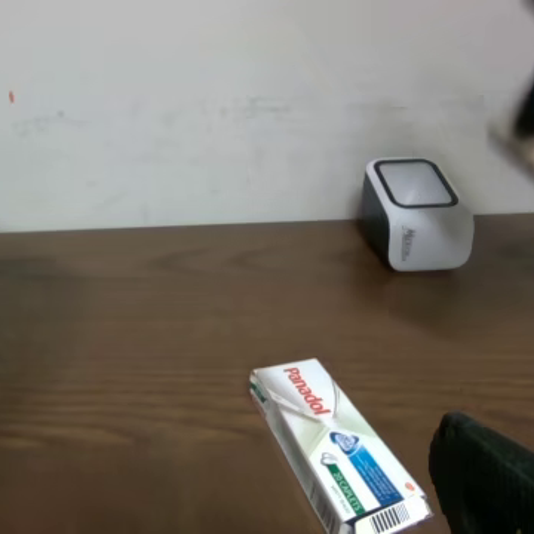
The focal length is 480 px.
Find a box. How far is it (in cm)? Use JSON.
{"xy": [362, 490], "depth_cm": 25.3}
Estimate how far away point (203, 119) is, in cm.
57.1
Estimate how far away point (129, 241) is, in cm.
59.7
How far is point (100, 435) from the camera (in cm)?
32.7
